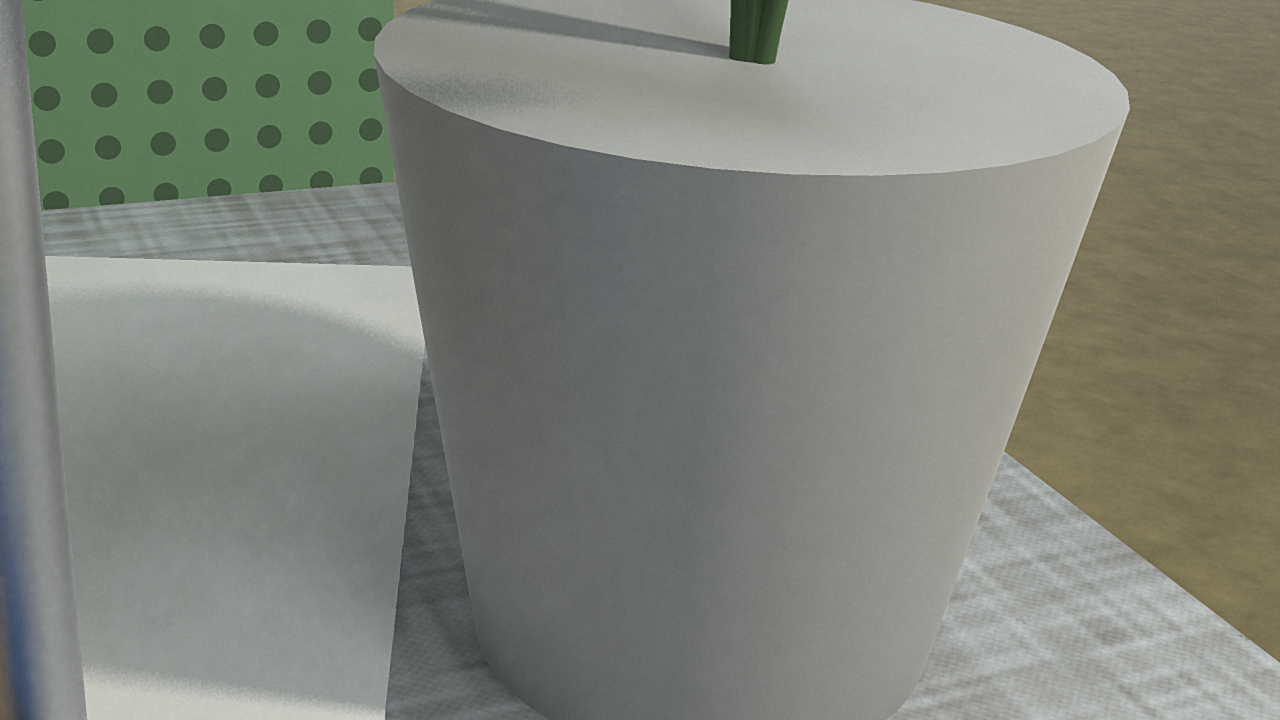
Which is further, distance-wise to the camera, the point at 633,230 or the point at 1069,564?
the point at 1069,564

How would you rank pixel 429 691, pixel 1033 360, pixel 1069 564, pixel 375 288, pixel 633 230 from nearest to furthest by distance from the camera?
1. pixel 633 230
2. pixel 1033 360
3. pixel 429 691
4. pixel 1069 564
5. pixel 375 288

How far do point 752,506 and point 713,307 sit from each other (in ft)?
0.110

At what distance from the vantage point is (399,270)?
44.7 cm

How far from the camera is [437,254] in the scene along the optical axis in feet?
0.812

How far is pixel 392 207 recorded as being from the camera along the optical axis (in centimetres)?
49.7

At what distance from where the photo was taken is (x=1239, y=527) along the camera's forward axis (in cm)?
209.6

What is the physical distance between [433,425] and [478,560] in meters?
0.098

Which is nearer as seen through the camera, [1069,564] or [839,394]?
[839,394]

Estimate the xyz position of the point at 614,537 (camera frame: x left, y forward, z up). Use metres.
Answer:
(0.004, 0.250, -0.026)

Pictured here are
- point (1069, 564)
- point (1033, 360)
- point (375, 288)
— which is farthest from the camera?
point (375, 288)

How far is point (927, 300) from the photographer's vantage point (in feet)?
0.750

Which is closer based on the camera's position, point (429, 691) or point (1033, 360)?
point (1033, 360)

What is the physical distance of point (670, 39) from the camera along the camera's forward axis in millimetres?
272

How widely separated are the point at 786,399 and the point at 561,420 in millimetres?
33

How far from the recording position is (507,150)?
224 millimetres

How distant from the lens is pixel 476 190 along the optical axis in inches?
9.13

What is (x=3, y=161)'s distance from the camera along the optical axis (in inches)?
7.58

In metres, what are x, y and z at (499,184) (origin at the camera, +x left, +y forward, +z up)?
(0.019, 0.228, 0.023)

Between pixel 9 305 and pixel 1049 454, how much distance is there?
7.020ft

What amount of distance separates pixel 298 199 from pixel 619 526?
277 millimetres

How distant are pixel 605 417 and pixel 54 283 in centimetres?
23.6

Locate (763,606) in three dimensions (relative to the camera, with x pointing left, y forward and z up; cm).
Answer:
(-1.8, 25.3, -3.6)
